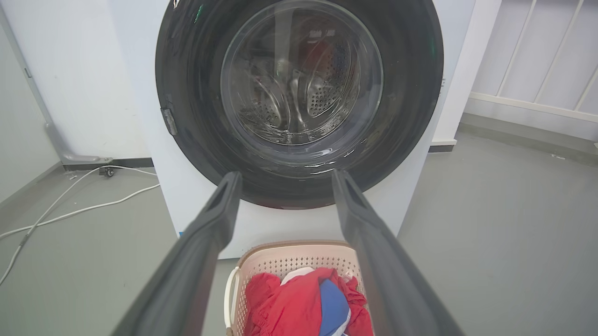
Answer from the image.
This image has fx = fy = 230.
Prompt: Depth of the door seen at (187, 93) from the viewer? Answer in a sentence.
Response: Looking through the camera, the door seen at (187, 93) is about 38.1cm away.

Prompt: Please report how much more distance separates the camera from the spot at (311, 284) than from the spot at (393, 22). Answer in a sentence.
Response: The range offset of the spot at (311, 284) beyond the spot at (393, 22) is 10.4cm.

Prompt: Between the spot at (47, 110) and the spot at (147, 59), what's closest to the camera? Answer in a sentence.
Response: Comparing the spot at (47, 110) and the spot at (147, 59), the smaller distance from the camera belongs to the spot at (147, 59).

